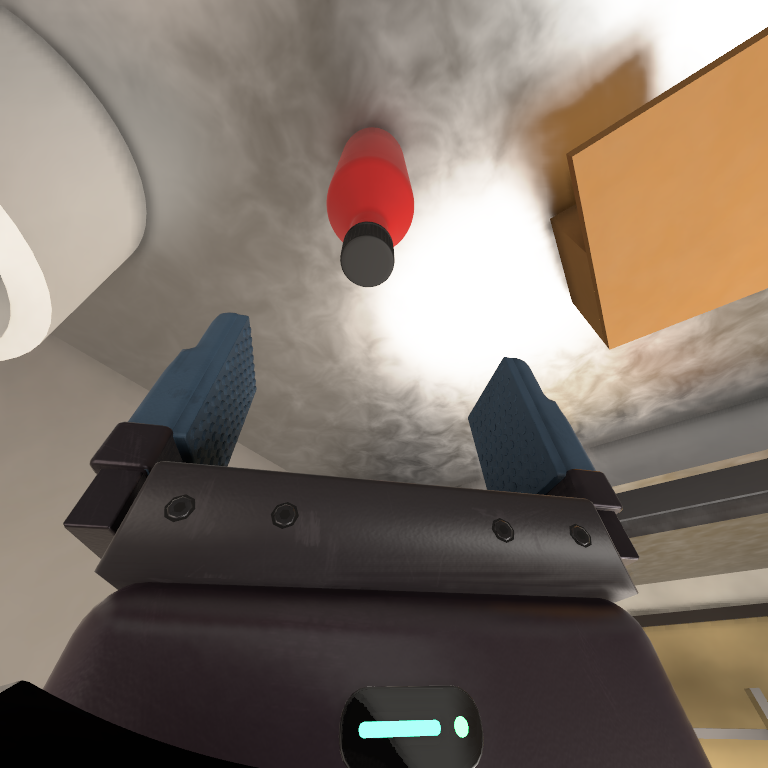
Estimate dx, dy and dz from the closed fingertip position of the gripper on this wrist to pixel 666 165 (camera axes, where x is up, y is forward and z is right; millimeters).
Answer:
(175, 133, 236)

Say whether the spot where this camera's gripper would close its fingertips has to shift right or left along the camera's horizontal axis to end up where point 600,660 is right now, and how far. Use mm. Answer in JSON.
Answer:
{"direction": "right", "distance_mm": 39}

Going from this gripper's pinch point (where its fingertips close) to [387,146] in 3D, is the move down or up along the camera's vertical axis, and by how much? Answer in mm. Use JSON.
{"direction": "up", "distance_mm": 197}

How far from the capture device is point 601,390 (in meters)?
0.621

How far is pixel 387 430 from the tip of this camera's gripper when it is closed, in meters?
0.584

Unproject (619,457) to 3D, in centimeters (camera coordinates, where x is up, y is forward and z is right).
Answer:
(-16.4, 71.6, 52.4)

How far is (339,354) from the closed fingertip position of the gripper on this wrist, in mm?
427

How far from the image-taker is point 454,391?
619 mm

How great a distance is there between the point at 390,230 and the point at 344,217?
34 mm

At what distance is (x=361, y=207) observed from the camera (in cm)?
21.7

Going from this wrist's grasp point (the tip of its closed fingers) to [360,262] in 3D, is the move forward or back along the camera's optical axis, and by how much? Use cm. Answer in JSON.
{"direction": "forward", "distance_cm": 5.7}

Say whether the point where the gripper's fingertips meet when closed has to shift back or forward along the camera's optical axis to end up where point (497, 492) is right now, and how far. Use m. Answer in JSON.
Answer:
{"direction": "back", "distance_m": 0.059}

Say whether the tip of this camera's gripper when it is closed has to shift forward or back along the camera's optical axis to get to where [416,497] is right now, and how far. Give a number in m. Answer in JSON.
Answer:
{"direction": "back", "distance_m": 0.065}

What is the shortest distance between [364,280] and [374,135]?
19.1cm

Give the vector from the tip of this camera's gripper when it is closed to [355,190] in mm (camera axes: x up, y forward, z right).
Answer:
(130, 91, -16)

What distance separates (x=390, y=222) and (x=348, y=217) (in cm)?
2.9

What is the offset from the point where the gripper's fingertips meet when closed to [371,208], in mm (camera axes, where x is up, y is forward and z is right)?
(114, 85, -5)

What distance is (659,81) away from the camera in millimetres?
310

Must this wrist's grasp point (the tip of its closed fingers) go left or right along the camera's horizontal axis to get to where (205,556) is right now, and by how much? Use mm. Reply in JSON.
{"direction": "left", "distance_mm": 25}

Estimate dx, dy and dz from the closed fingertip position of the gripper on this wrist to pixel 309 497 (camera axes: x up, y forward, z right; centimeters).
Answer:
(-2.6, -6.9, -1.1)
